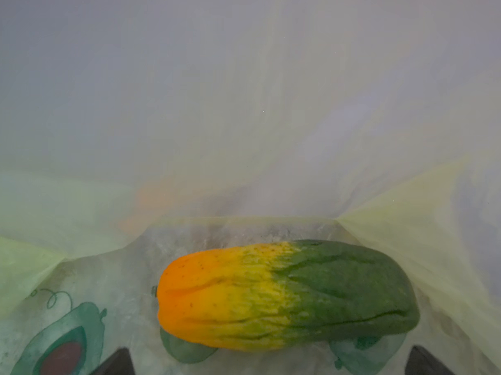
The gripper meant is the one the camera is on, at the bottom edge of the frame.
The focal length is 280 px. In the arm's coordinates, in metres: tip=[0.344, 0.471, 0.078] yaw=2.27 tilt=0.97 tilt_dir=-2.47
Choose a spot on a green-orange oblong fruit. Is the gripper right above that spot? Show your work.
Green-orange oblong fruit: at (285, 293)
Spot straight below the gripper: (260, 364)
Gap right in the picture ≈ 0.010 m
Gap up in the picture ≈ 0.024 m
Picture right, in the arm's axes = (cos(yaw), sin(yaw)) = (cos(2.27), sin(2.27)) = (-0.644, 0.765)
Picture up, in the arm's axes = (-sin(yaw), cos(yaw)) = (-0.765, -0.644)
Move = gap right × picture right + gap up × picture up = 0.010 × (-0.644, 0.765) + 0.024 × (-0.765, -0.644) = (-0.025, -0.008) m
New position = tip + move = (0.344, 0.471) + (-0.025, -0.008) = (0.319, 0.463) m
Distance to move = √((-0.025)² + (-0.008)²) = 0.026 m
Lined up (within 0.02 m)? 0.026 ≥ 0.02, so no
